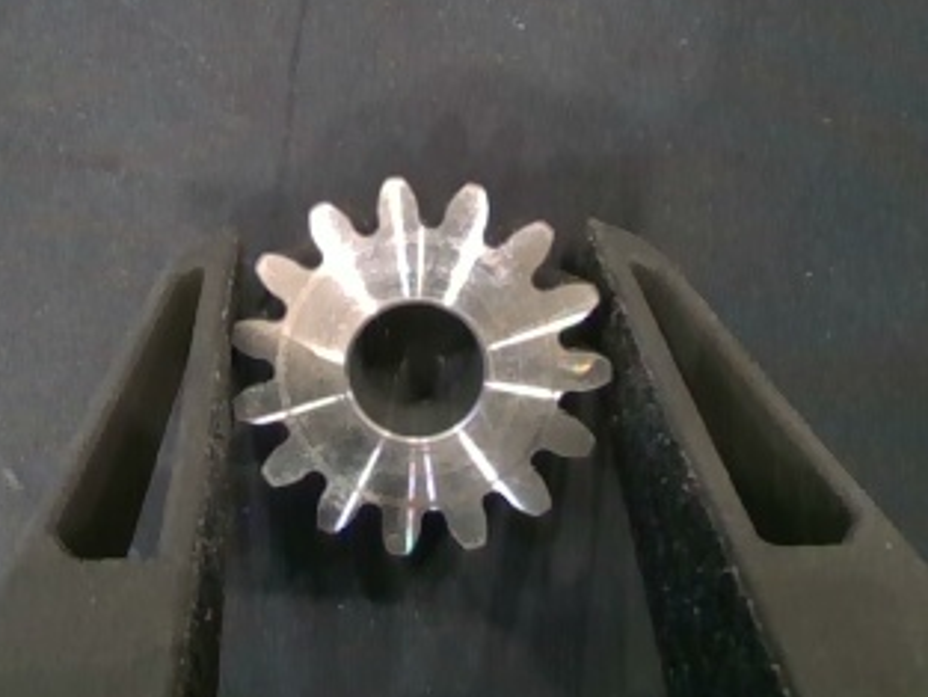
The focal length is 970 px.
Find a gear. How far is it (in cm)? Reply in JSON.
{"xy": [422, 363], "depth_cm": 11.8}
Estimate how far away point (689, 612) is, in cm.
8.4
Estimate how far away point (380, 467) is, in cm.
10.9
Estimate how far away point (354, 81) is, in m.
0.127
